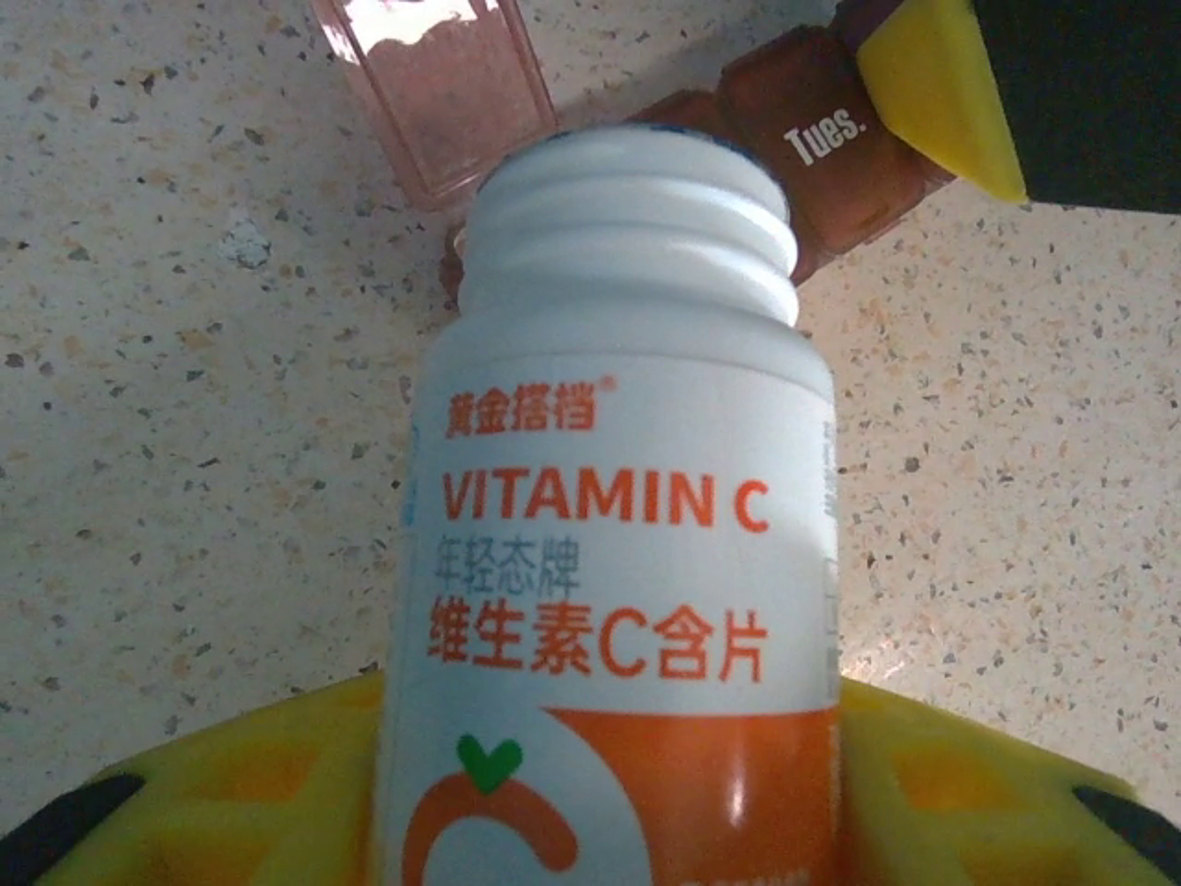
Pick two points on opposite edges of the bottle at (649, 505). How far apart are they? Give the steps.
Physical span ≈ 3.8 cm
Opposite edges: (405, 505), (835, 505)
Apparent span = 835 - 405 = 430 px
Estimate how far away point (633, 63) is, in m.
0.15
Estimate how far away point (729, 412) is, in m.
0.06
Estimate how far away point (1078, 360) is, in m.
0.17
